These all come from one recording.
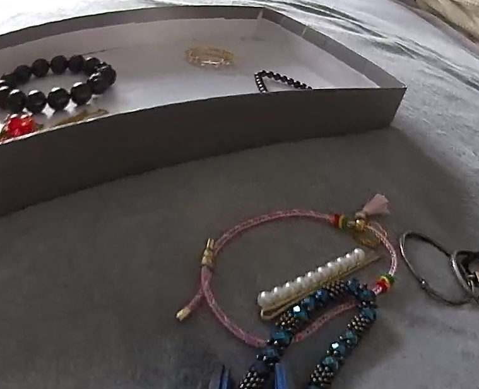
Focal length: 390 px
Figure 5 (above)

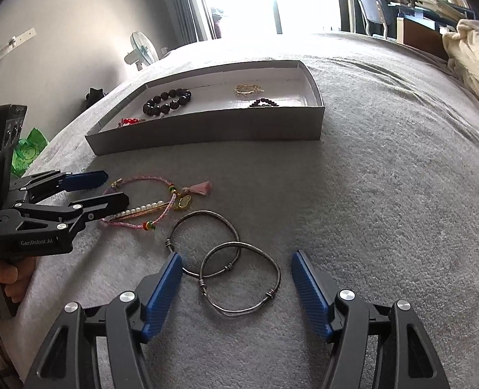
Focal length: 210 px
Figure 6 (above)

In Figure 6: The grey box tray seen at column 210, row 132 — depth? Roughly 19.4 centimetres.
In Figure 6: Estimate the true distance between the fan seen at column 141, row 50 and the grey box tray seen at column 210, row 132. Best guess: 176.6 centimetres.
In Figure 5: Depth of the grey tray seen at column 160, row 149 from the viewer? Depth: 18.2 centimetres.
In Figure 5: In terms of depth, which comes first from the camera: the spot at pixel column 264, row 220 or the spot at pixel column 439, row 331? The spot at pixel column 439, row 331 is closer to the camera.
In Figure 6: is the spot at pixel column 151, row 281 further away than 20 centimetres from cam No
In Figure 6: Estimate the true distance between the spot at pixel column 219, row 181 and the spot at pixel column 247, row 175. Roughly 2.3 centimetres in a straight line.
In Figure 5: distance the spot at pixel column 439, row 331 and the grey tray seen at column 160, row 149 ~14.8 centimetres
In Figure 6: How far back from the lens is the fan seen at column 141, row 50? 127.7 centimetres from the camera.
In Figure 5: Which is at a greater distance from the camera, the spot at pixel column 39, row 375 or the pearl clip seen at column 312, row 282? The pearl clip seen at column 312, row 282 sits farther back.
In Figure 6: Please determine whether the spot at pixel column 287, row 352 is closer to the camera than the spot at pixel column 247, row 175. Yes
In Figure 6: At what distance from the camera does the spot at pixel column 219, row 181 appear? I'd estimate 16.3 centimetres.
